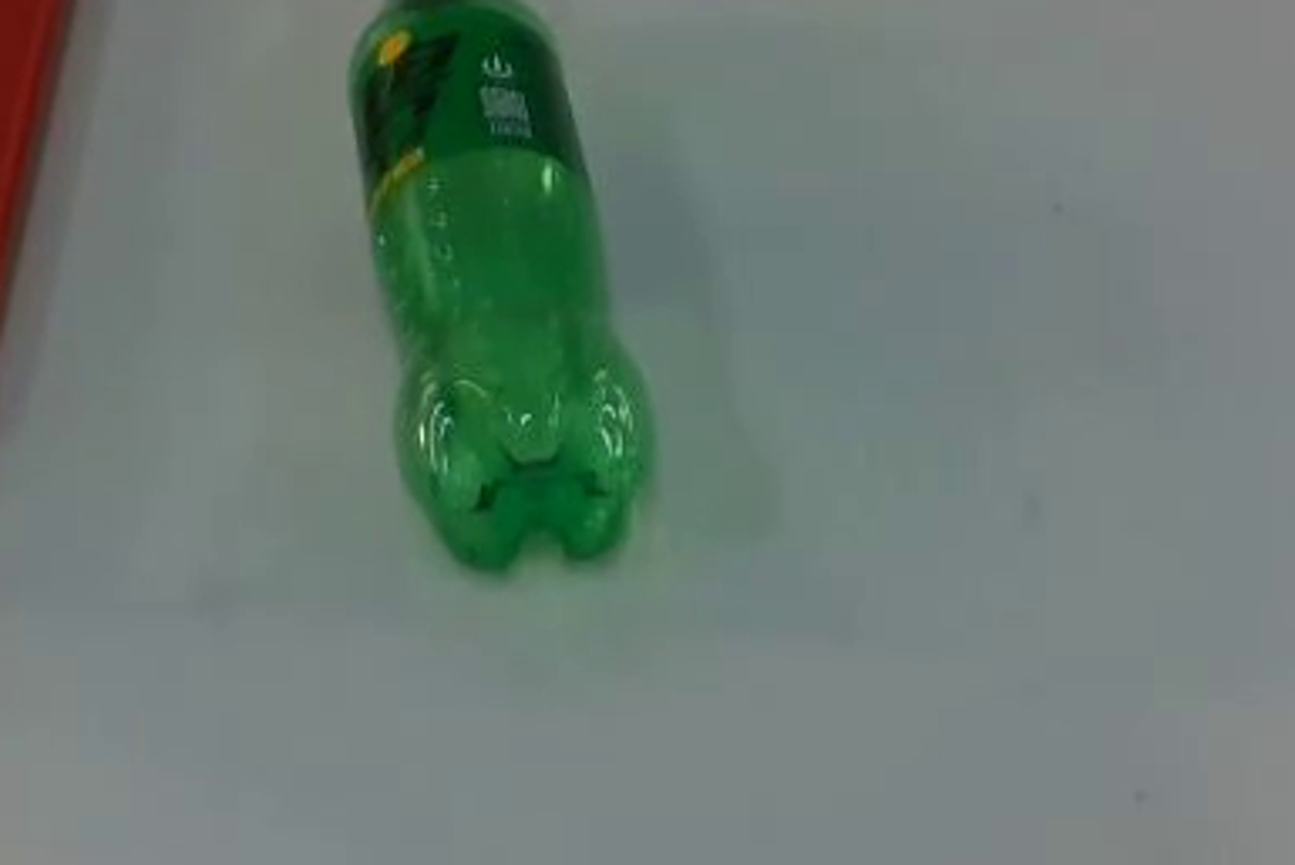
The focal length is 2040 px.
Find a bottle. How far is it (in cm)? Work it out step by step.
Location: (519, 402)
Edge pixels: (374, 244), (594, 214)
Span in pixels = √((594 - 374)² + (244 - 214)²) = 222 px
True span ≈ 5.7 cm
Distance from the camera = focal length × true span / span in pixels = 2040 × 5.7 / 222 = 52.4 cm
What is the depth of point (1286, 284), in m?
0.559
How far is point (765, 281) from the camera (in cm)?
57.0
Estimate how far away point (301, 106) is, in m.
0.627
